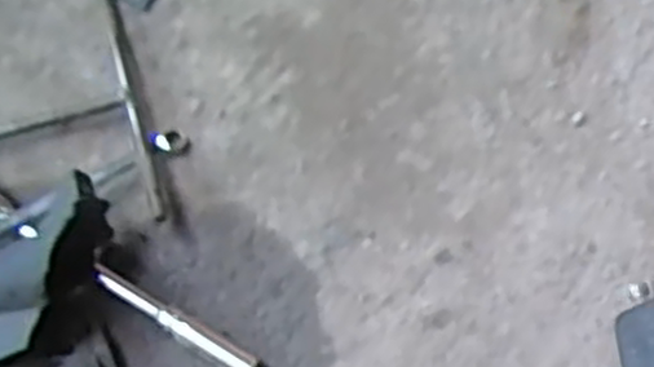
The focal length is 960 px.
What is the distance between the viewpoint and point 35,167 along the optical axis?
64.2 cm

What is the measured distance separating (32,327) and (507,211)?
0.965ft

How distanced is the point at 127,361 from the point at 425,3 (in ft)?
1.020

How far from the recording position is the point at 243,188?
24.57 inches

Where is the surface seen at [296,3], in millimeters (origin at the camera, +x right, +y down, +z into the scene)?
(-21, -126, 674)

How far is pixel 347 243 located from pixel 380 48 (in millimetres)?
141

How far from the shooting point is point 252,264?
60.7 cm

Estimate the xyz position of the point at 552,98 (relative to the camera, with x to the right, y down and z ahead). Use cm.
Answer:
(15.4, -5.8, 64.5)

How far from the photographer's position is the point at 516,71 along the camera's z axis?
2.140 feet

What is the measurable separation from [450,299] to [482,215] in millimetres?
61

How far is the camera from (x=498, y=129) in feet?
2.081

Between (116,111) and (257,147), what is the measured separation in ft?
0.323

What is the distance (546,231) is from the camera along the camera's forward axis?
1.994 feet

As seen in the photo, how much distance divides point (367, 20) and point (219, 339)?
0.241 m

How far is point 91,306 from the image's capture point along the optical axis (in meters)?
0.584

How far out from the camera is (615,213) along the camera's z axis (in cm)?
61.0

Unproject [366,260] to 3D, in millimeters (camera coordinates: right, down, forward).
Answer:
(25, 48, 601)

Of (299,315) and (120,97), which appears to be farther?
(120,97)

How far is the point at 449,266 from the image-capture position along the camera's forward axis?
0.596 m

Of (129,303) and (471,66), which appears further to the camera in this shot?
(471,66)
